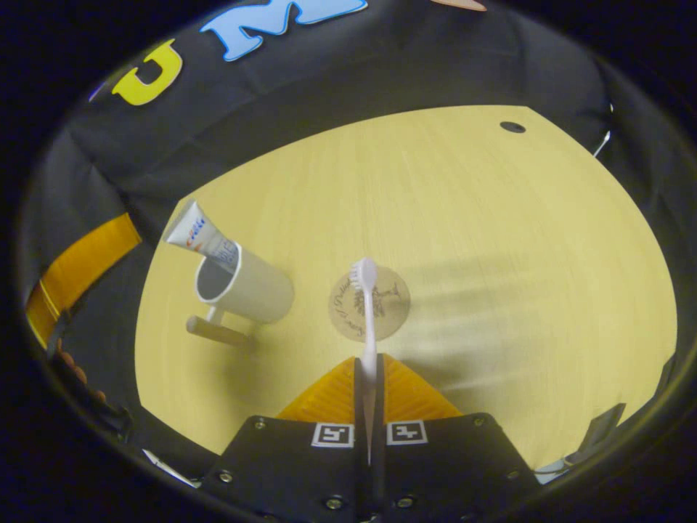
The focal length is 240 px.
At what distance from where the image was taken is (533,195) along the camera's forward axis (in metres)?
0.251

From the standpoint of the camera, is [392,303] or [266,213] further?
[266,213]

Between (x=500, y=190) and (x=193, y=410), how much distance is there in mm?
620

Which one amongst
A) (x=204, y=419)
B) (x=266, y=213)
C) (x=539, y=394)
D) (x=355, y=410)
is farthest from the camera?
(x=266, y=213)

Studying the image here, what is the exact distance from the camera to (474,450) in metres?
0.044

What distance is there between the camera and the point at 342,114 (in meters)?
0.500

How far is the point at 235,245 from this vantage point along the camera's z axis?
0.229 meters

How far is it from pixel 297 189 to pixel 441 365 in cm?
41.0

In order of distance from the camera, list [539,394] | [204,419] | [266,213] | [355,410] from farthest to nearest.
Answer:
[266,213]
[204,419]
[539,394]
[355,410]

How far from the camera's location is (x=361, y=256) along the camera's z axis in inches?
11.78

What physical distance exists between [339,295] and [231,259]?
0.132 metres

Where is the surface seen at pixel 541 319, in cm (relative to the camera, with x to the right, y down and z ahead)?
(20.1, 6.3, 18.1)

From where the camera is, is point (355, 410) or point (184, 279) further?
point (184, 279)

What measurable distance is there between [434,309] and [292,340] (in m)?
0.169

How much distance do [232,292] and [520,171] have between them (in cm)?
43.0

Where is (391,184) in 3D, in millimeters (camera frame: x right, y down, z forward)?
(66, -138, 356)

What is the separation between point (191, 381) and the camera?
0.289m

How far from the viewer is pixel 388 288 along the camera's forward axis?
264 millimetres

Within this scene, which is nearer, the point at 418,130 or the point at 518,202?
the point at 518,202

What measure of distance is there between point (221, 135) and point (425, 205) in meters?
0.632

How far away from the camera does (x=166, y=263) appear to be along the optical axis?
532mm

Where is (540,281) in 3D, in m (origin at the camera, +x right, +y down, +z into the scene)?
(0.209, 0.018, 0.199)

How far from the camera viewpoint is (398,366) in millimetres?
126
